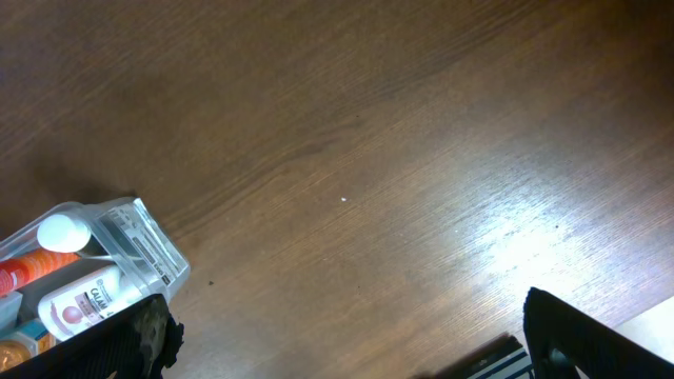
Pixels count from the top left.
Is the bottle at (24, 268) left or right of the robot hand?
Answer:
left
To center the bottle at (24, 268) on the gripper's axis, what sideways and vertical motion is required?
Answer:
left: 11 in / down: 5 in
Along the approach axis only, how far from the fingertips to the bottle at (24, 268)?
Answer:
7 in
